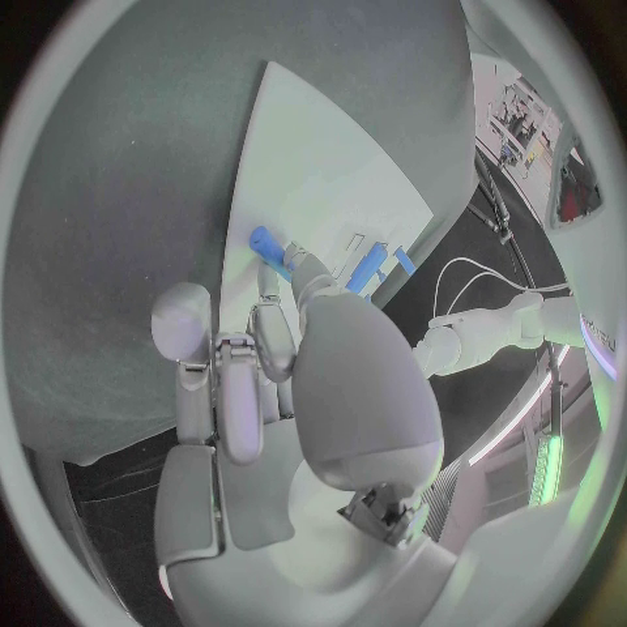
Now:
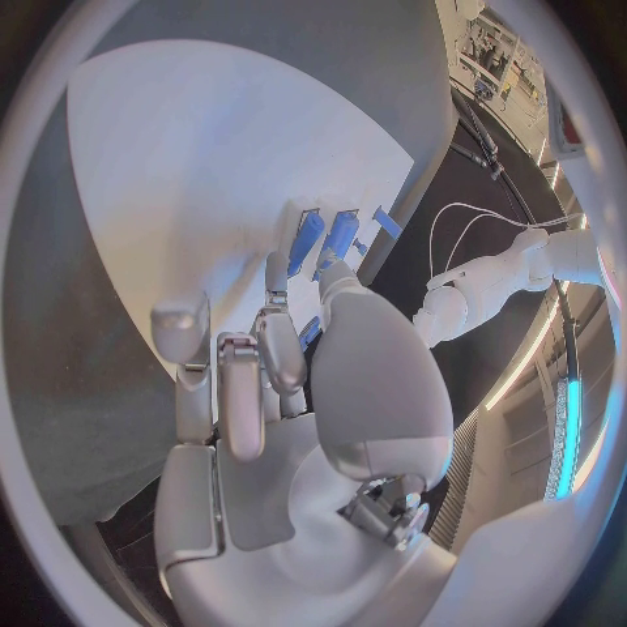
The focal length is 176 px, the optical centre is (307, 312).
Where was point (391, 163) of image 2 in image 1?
[415, 214]
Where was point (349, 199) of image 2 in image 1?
[381, 233]
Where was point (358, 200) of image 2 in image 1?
[387, 236]
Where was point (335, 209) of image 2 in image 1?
[373, 239]
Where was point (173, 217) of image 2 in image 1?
[287, 205]
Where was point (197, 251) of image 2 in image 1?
[288, 235]
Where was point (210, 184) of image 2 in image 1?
[313, 196]
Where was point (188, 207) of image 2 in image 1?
[297, 204]
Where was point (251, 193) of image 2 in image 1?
[330, 211]
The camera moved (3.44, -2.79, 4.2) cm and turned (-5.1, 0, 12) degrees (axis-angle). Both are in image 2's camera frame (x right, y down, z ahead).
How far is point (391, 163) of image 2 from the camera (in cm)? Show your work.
Match in image 1: (415, 214)
Lens distortion: too large to triangulate
Depth by eye ~ 18.1 cm
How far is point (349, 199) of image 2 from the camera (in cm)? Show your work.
Match in image 1: (381, 233)
Lens distortion: too large to triangulate
Depth by eye ~ 16.4 cm
